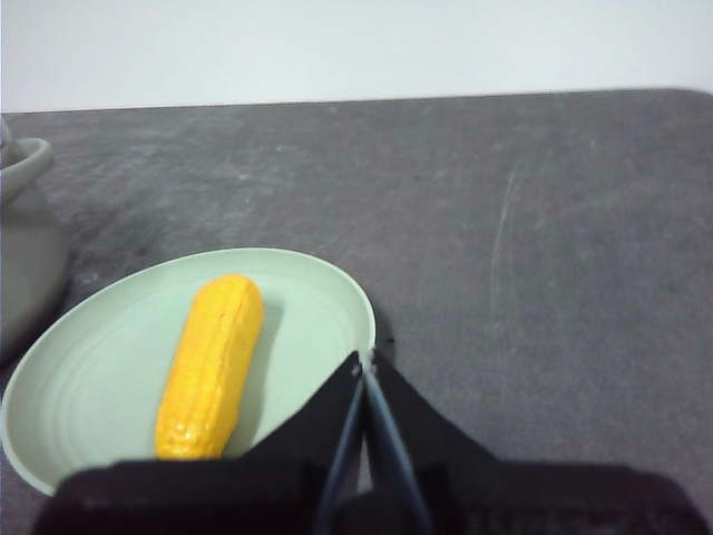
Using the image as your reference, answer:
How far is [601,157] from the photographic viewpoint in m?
0.519

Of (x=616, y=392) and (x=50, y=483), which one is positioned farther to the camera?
(x=616, y=392)

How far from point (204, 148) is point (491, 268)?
427 mm

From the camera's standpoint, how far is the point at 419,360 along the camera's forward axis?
300 mm

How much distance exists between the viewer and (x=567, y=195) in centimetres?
45.8

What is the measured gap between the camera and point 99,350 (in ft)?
1.049

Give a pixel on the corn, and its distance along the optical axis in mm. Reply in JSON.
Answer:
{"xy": [212, 368], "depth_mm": 254}

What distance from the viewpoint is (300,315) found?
33.4cm

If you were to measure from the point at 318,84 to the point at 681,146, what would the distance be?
19.31 inches

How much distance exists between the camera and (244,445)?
254 millimetres

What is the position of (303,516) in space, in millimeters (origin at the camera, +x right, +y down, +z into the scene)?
(-7, 28, 57)

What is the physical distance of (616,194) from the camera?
45.1 centimetres

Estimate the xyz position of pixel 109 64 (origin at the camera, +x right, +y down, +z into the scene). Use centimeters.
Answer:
(-40.0, -31.7, 79.0)

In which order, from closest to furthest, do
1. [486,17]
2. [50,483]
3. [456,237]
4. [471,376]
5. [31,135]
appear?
[50,483], [471,376], [456,237], [486,17], [31,135]

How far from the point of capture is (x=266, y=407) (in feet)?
0.898

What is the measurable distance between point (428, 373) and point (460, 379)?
0.018 metres

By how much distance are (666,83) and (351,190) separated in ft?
1.672

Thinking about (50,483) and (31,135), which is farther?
(31,135)
